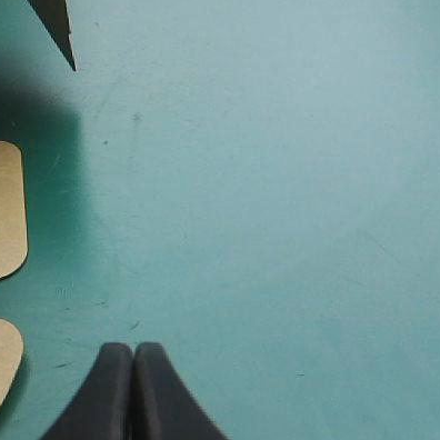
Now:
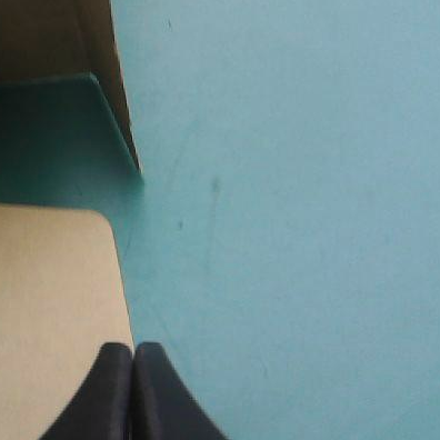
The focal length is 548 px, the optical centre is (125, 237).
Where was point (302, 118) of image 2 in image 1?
[208, 77]
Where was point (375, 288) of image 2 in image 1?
[277, 180]
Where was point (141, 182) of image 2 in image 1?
[69, 117]
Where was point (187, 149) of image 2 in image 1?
[111, 96]
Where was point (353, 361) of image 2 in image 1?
[264, 230]
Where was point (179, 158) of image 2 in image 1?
[105, 101]
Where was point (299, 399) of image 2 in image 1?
[217, 258]
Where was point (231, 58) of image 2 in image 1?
[148, 43]
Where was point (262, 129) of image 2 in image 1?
[175, 83]
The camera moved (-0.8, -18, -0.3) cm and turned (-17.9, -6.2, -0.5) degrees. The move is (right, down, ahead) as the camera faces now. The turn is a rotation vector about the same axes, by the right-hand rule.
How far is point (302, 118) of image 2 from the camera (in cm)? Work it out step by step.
In image 1: (208, 77)
Lens distortion: small
Without the rotation = (208, 77) rotated by (17.9, 6.2, 0.5) degrees = (292, -141)
Disparity in y = -141 - 118 = -259 px
Pixels from centre = -141 - 237 = -378 px
Depth = (focal length × move down - pixels from centre × move ahead) / disparity = (548 × (-18) - (-378) × (-0.3)) / (-259) = (-9864 - 113.4) / (-259) = -9977.4 / (-259) = 38.5 cm
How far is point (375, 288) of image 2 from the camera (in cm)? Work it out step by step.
In image 1: (277, 180)
Lens distortion: small
Without the rotation = (277, 180) rotated by (17.9, 6.2, 0.5) degrees = (362, -10)
Disparity in y = -10 - 288 = -298 px
Pixels from centre = -10 - 237 = -247 px
Depth = (focal length × move down - pixels from centre × move ahead) / disparity = (548 × (-18) - (-247) × (-0.3)) / (-298) = (-9864 - 74.1) / (-298) = -9938.1 / (-298) = 33.3 cm
